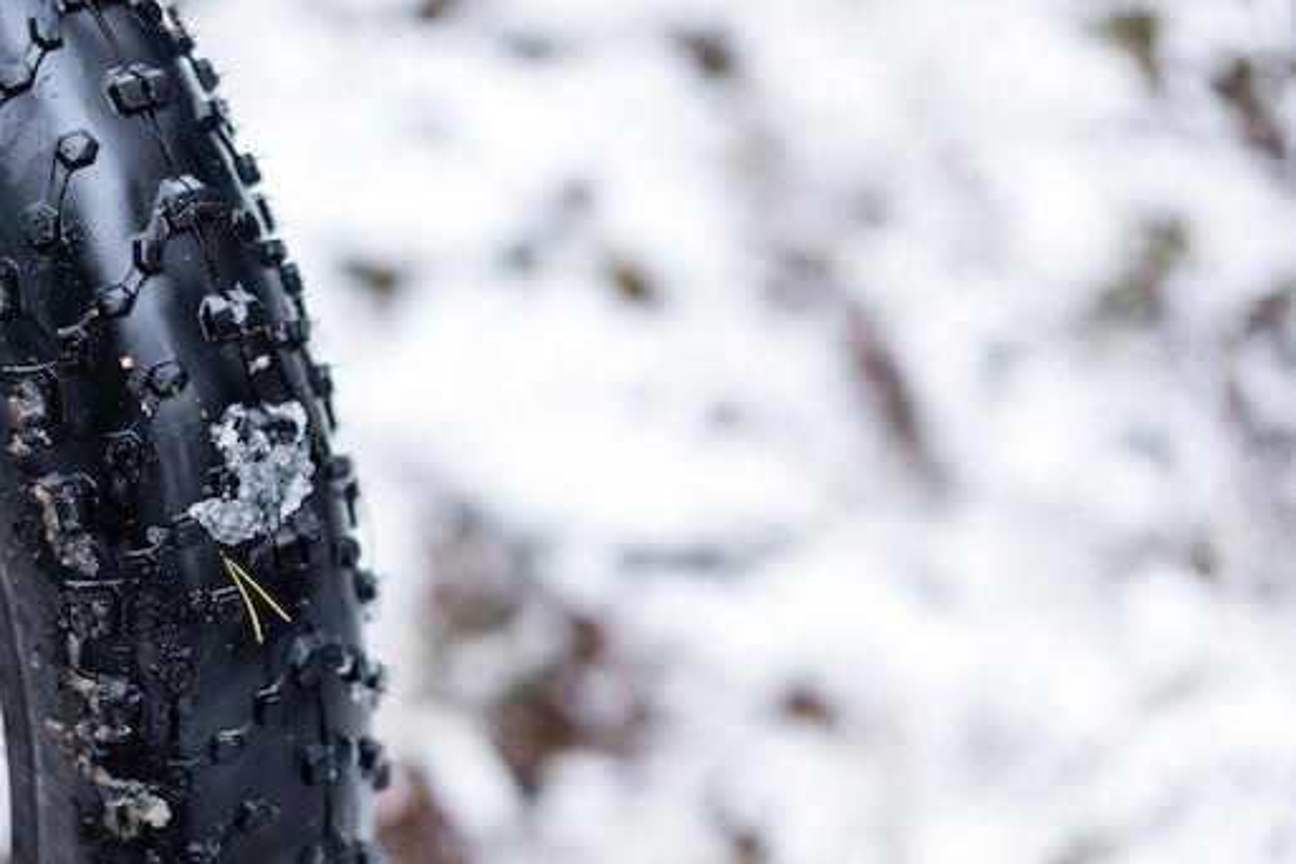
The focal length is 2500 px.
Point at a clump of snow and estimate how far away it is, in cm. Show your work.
Position in the image: (258, 471)
Edges: (231, 544), (284, 402)
Span in pixels = sqrt((284 - 231)^2 + (544 - 402)^2) = 152 px
Physical span: about 4.2 cm
Distance from the camera = focal length * physical span / span in pixels = 2500 * 4.2 / 152 = 69.1 cm
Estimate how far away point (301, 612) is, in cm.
72.5
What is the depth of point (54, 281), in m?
0.671
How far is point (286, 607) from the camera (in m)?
0.720
